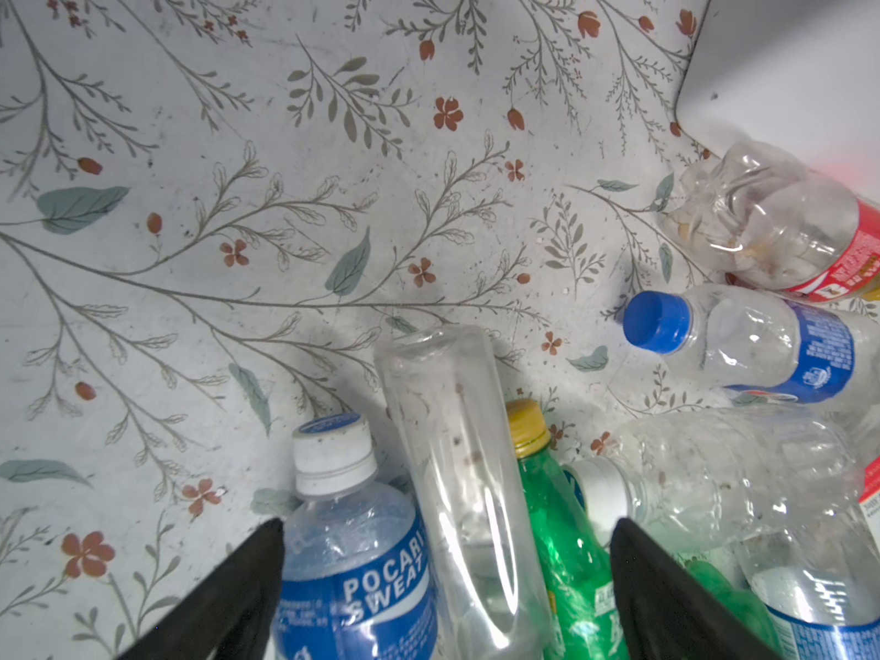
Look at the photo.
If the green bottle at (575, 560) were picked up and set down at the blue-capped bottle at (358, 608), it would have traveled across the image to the left.
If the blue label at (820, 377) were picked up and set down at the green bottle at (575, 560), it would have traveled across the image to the left.
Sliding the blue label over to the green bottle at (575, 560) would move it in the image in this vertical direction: down.
